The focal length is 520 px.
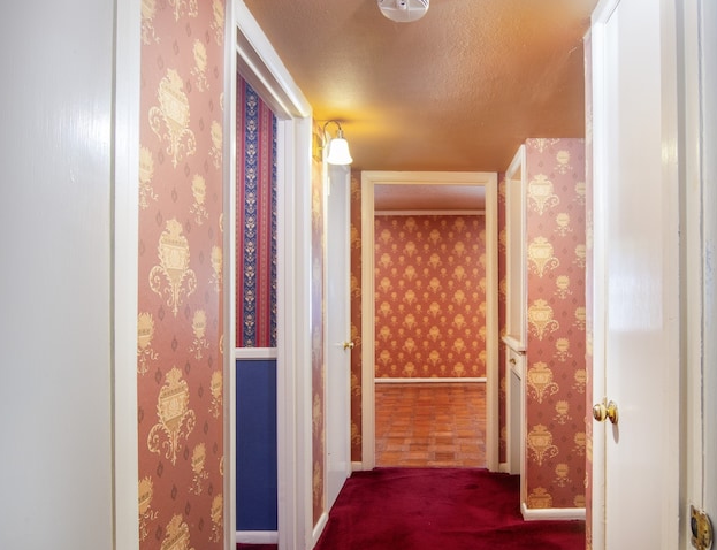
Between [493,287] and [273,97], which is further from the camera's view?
[493,287]

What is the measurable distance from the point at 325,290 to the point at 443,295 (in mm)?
4003

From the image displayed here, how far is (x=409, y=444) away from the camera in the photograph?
4.31 metres

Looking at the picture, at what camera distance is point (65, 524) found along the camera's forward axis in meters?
0.67

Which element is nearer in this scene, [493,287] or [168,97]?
[168,97]

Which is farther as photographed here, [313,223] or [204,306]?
[313,223]

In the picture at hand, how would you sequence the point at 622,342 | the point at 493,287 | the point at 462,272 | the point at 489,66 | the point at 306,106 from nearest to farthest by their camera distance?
the point at 622,342 < the point at 489,66 < the point at 306,106 < the point at 493,287 < the point at 462,272

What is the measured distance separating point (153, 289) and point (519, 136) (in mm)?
2428

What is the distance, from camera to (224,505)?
1.34 meters

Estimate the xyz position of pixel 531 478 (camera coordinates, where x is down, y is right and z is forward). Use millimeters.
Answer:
(1149, 976, 2945)

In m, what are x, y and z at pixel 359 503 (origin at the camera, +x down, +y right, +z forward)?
(1.37, 0.01, 3.11)

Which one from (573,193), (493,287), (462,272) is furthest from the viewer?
(462,272)

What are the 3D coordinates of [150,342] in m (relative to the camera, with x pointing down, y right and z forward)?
(0.13, -0.39, 0.97)

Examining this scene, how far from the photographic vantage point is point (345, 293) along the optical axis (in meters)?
3.48

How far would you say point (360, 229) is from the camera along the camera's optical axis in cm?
378

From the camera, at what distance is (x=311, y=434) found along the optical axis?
249 cm

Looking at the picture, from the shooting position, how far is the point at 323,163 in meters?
2.81

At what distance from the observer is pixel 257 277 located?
254 cm

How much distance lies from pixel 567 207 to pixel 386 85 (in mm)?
1407

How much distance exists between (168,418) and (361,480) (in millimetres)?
2737

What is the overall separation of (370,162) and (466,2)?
6.73 ft

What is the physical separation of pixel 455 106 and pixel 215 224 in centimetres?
150

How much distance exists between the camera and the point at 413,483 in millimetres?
3417
